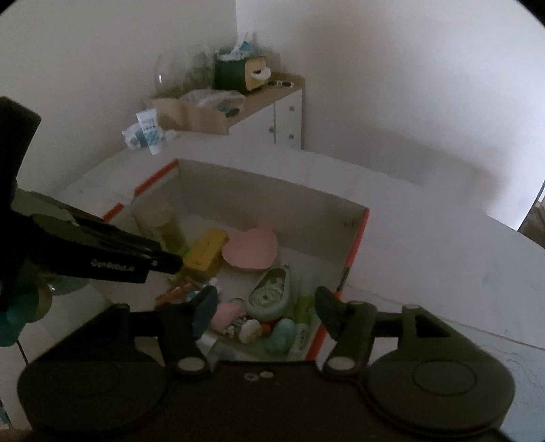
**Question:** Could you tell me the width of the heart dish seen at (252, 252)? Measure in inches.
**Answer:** Approximately 2.9 inches.

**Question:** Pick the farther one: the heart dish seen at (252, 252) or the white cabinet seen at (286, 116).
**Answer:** The white cabinet, I'd say.

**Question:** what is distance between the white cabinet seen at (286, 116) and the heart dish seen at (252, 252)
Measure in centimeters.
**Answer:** Roughly 79.4 centimeters in a straight line.

